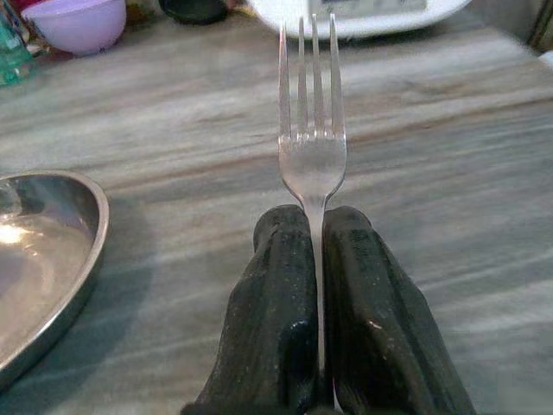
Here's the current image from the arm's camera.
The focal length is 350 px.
(1) The fork at column 310, row 130: less than 20 centimetres from camera? Write 1 for yes and 0 for no.
Solution: 1
(2) How far is it from the fork at column 310, row 130 over to point column 424, row 217? No need to be exact. Write numbers in words.
Solution: nine centimetres
(3) Quick one: depth of point column 355, row 358? No need to be exact. Write numbers in words.
Solution: six centimetres
(4) distance from camera to point column 22, row 225? No need to be exact. Write numbers in words.
Solution: nineteen centimetres
